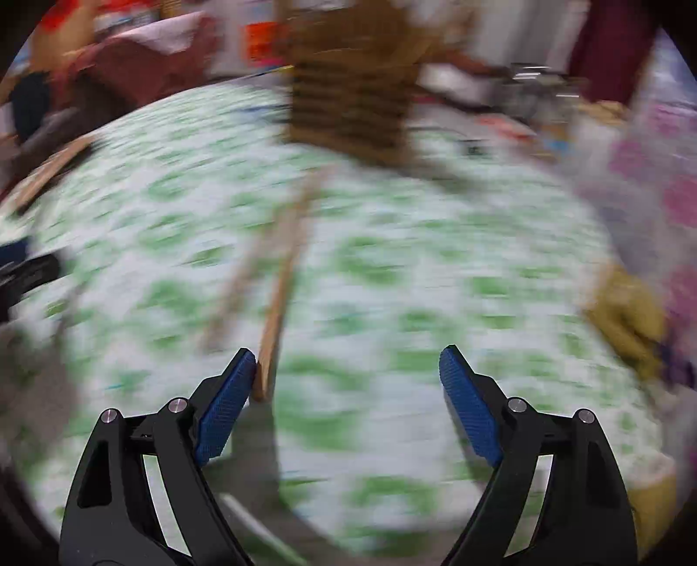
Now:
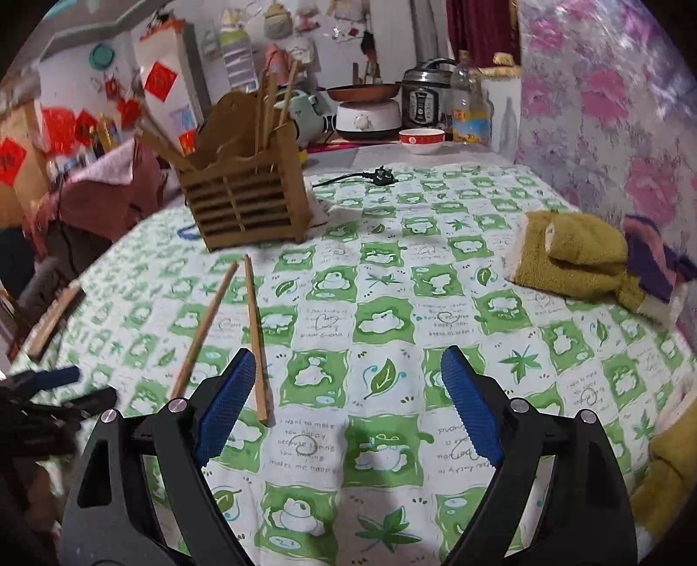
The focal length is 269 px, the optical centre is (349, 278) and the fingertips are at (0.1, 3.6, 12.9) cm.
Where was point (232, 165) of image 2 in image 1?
[364, 62]
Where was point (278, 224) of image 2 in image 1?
[378, 145]
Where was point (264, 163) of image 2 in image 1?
[398, 77]
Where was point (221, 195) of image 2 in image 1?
[337, 87]
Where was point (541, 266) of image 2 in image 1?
[603, 311]
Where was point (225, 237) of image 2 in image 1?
[313, 132]
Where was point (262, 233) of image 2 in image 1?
[357, 146]
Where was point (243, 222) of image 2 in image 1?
[344, 126]
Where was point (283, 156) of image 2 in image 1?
[417, 80]
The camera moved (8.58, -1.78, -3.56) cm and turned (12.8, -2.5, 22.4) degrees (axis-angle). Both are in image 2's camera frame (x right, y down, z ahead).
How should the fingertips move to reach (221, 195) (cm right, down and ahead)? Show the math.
In image 1: (337, 87)
Lens distortion: large, but it has little effect on this depth
With the camera's turn undone = (337, 87) rotated by (-12.8, 2.5, -22.4) degrees = (297, 180)
Shift in x = 297 - 221 = 76 px
Pixels from centre = 297 - 349 = -52 px
Depth = (focal length * move right - pixels from centre * move ahead) / shift = (269 * 8.58 - (-52) * (-3.56)) / 76 = (2308.02 - 185.12) / 76 = 2122.9 / 76 = 27.9 cm
Right of the camera ~ -14.9 cm
Down from the camera ~ -9.7 cm
From the fingertips = (right, down, depth) - fingertips = (-14.9, -9.7, 27.9) - (0.1, 3.6, 12.9) = (-15.0, -13.3, 15.0) cm
Is that point where the fingertips would close? no
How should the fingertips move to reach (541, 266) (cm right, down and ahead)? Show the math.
In image 1: (603, 311)
Lens distortion: too large to triangulate
Depth by eye ~ 18.6 cm
Right of the camera ~ 16.4 cm
Down from the camera ~ -1.0 cm
From the fingertips = (right, down, depth) - fingertips = (16.4, -1.0, 18.6) - (0.1, 3.6, 12.9) = (16.3, -4.6, 5.7) cm
Is that point where the fingertips would close? no
